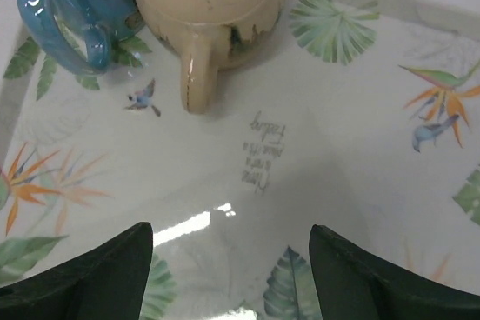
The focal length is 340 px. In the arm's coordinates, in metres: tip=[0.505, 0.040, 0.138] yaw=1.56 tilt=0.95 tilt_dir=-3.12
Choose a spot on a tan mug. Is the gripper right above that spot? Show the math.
Tan mug: pixel (215, 23)
Going straight down, the gripper lands at: (239, 226)
Offset right in the picture ≈ -0.011 m
Offset up in the picture ≈ 0.119 m
Picture right, in the arm's axes = (cos(yaw), sin(yaw)) = (cos(1.56), sin(1.56)) = (0.011, 1.000)
Picture up, in the arm's axes = (-sin(yaw), cos(yaw)) = (-1.000, 0.011)
Move = offset right · picture right + offset up · picture up = -0.011 · (0.011, 1.000) + 0.119 · (-1.000, 0.011) = (-0.119, -0.010) m
Goal = tip + move = (0.505, 0.040) + (-0.119, -0.010) = (0.386, 0.030) m
Distance to move = √((-0.119)² + (-0.010)²) = 0.119 m
Lined up (within 0.02 m)? 0.119 ≥ 0.02, so no
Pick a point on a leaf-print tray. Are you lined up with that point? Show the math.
Leaf-print tray: pixel (367, 125)
Going straight down, the gripper lands at: (239, 226)
Offset right in the picture ≈ 0.100 m
Offset up in the picture ≈ 0.078 m
Picture right, in the arm's axes = (cos(yaw), sin(yaw)) = (cos(1.56), sin(1.56)) = (0.011, 1.000)
Picture up, in the arm's axes = (-sin(yaw), cos(yaw)) = (-1.000, 0.011)
Move = offset right · picture right + offset up · picture up = 0.100 · (0.011, 1.000) + 0.078 · (-1.000, 0.011) = (-0.077, 0.101) m
Goal = tip + move = (0.505, 0.040) + (-0.077, 0.101) = (0.428, 0.141) m
Distance to move = √((-0.077)² + 0.101²) = 0.127 m
Lined up (within 0.02 m)? 0.127 ≥ 0.02, so no
